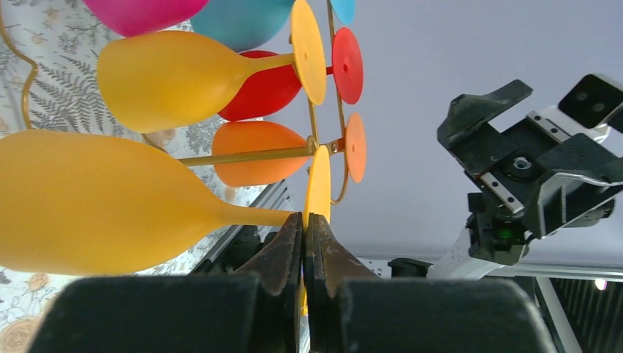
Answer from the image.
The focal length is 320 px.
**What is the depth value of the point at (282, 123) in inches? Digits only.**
34.1

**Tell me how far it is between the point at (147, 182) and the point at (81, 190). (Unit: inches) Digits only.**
1.1

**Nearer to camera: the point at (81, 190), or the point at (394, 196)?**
point at (81, 190)

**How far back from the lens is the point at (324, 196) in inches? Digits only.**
6.4

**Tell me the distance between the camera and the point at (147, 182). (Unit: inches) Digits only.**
6.0

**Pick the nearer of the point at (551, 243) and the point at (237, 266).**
point at (237, 266)

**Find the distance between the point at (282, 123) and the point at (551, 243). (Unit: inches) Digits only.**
29.9

